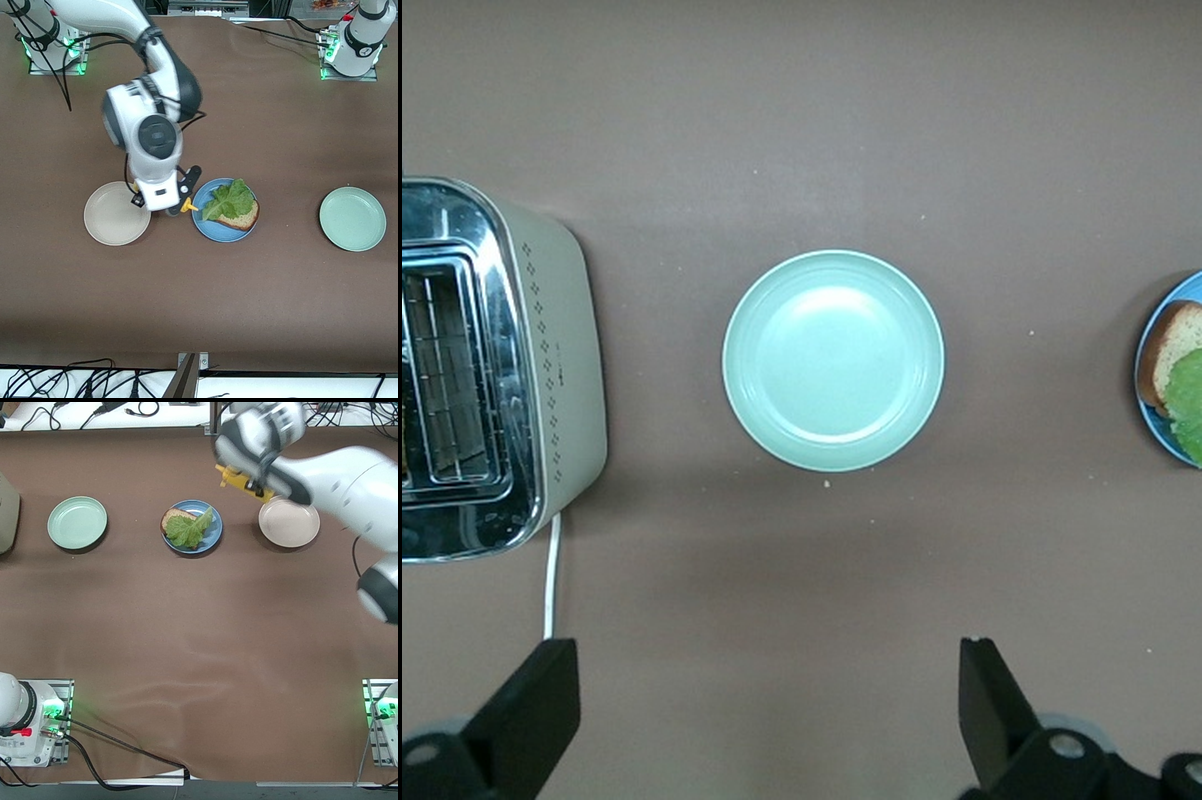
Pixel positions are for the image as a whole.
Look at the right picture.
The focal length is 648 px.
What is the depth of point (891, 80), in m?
0.57
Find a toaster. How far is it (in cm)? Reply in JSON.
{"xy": [549, 359], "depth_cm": 45.0}
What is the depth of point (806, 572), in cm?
62.9
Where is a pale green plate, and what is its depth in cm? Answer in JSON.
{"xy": [832, 360], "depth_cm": 59.5}
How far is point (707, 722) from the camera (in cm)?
64.7
